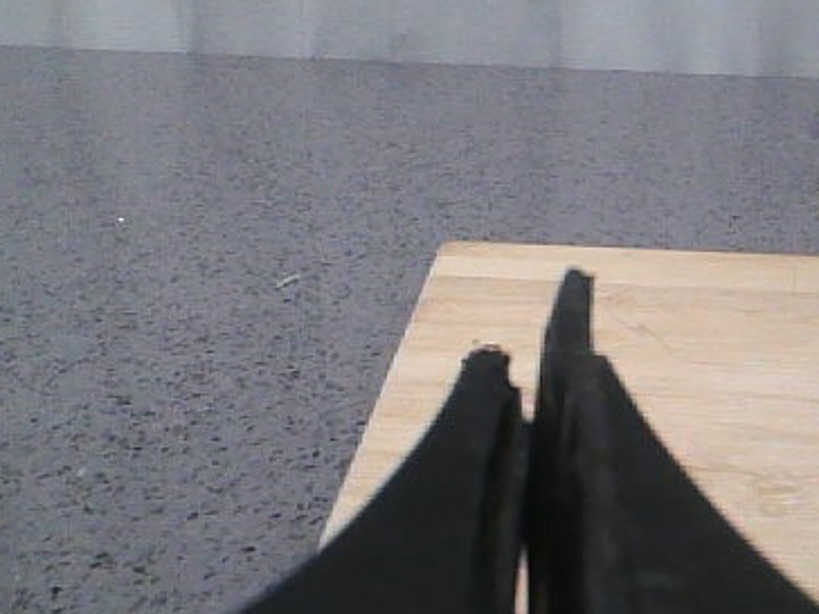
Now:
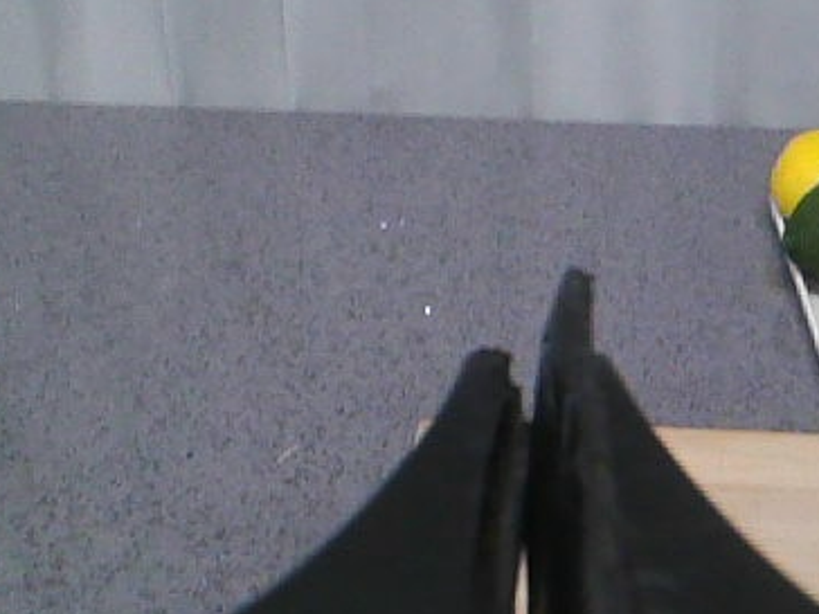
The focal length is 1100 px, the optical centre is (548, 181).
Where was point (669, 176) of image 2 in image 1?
[711, 107]
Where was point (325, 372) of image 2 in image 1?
[333, 229]
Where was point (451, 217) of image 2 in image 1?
[476, 130]
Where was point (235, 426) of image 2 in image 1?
[228, 265]
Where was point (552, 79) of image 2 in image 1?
[584, 25]
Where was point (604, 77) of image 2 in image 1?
[639, 23]
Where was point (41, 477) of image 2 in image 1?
[0, 299]
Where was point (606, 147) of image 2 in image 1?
[642, 88]
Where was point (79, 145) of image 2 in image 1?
[82, 81]
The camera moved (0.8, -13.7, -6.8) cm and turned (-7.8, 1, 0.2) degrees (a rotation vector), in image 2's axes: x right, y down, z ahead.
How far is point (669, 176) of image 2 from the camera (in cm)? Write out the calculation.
Match in image 1: (711, 107)
Lens distortion: small
Without the rotation = (711, 107) rotated by (7.8, -1, -0.2) degrees = (694, -46)
Shift in y = -46 - 176 = -222 px
Pixels from centre = -46 - 181 = -227 px
Depth = (focal length · move down - pixels from centre · move ahead) / shift = (1100 · (-13.7) - (-227) · (-6.8)) / (-222) = (-15070 - 1543.6) / (-222) = -16613.6 / (-222) = 74.8 cm
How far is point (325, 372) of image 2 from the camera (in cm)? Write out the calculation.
Match in image 1: (333, 229)
Lens distortion: small
Without the rotation = (333, 229) rotated by (7.8, -1, -0.2) degrees = (312, 80)
Shift in y = 80 - 372 = -292 px
Pixels from centre = 80 - 181 = -101 px
Depth = (focal length · move down - pixels from centre · move ahead) / shift = (1100 · (-13.7) - (-101) · (-6.8)) / (-292) = (-15070 - 686.8) / (-292) = -15756.8 / (-292) = 54.0 cm
